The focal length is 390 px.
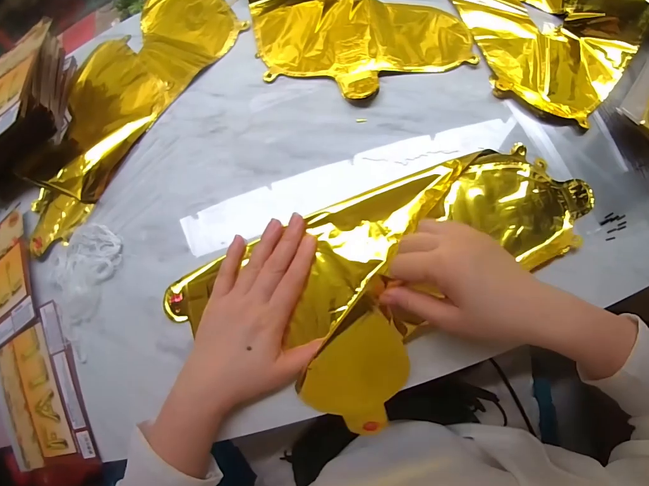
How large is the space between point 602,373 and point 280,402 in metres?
0.285

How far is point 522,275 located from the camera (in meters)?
0.264

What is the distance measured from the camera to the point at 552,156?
35.9cm

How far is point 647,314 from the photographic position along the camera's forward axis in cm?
58.1

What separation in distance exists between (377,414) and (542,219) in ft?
0.839

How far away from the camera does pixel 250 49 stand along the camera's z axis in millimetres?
430

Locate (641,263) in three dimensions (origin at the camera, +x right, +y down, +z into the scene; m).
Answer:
(0.347, 0.015, 0.324)

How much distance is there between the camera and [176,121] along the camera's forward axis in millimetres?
423

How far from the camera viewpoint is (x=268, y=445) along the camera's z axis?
0.512m

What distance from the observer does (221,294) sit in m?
0.353

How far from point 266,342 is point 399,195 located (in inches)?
7.26

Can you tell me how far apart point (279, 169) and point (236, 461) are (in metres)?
0.666

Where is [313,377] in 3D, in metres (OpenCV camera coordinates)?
(-0.012, 0.117, 0.329)

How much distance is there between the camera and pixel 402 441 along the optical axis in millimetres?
392

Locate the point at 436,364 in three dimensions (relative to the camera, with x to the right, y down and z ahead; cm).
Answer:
(10.1, 11.1, 33.3)

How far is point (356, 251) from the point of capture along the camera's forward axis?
0.360 metres

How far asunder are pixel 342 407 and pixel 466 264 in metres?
0.180
